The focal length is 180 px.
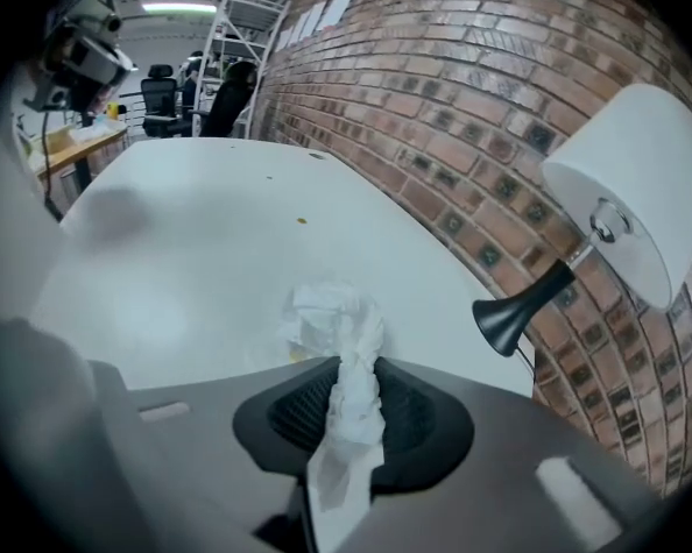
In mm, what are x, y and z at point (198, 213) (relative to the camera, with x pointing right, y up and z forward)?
(-162, 67, 156)

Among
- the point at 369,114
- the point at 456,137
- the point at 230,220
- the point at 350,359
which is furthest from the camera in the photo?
the point at 369,114

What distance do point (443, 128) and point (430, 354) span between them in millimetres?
436

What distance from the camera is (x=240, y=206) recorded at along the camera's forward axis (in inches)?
7.41

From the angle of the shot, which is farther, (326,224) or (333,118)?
(333,118)

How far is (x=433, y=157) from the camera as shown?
31.8 cm

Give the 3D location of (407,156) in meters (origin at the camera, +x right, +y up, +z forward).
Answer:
(0.148, 0.295, 0.366)

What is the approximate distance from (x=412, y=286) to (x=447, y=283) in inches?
3.25

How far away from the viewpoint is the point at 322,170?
384 millimetres

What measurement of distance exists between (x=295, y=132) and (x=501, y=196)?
970mm

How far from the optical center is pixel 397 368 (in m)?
0.095

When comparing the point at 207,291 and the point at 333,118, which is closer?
the point at 207,291

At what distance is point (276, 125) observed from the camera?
92.5cm

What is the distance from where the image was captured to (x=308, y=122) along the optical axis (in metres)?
0.649

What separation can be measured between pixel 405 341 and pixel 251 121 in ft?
7.976

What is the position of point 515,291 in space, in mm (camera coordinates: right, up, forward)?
(321, -31, 252)

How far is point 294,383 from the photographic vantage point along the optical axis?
75 millimetres

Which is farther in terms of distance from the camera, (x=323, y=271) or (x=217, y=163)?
(x=217, y=163)

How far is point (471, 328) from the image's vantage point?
7.56 inches

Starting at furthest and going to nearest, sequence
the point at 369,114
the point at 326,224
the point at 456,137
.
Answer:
the point at 369,114 → the point at 456,137 → the point at 326,224

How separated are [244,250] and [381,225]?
21.7 cm

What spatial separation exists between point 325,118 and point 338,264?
0.728m

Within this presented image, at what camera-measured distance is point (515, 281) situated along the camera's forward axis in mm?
249
